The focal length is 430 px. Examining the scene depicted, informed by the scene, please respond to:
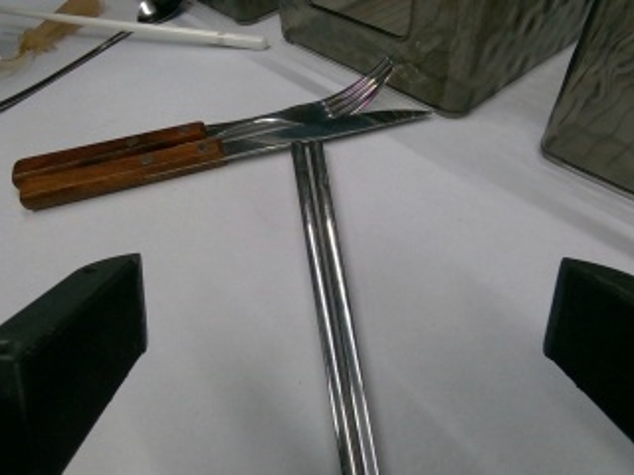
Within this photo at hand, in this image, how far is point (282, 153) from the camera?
0.705ft

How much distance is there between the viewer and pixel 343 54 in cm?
25.9

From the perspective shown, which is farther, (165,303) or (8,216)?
(8,216)

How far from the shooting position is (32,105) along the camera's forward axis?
0.880 ft

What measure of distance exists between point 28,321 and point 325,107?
0.194 m

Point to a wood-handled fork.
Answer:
[207,127]

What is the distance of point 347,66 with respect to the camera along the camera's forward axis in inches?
10.35

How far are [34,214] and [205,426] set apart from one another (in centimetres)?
14.1

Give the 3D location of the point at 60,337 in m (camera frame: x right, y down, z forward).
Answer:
(-0.038, 0.015, 0.062)

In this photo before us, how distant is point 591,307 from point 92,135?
0.249 m

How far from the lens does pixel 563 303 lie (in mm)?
90

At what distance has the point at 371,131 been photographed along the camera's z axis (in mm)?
222

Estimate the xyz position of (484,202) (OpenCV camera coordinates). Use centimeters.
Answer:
(7.0, -1.5, 18.4)

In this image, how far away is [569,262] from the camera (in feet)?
0.290

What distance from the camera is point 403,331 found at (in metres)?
0.147

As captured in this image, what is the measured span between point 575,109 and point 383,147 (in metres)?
0.081

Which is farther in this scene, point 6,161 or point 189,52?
point 189,52

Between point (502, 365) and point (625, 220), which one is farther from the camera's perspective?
point (625, 220)
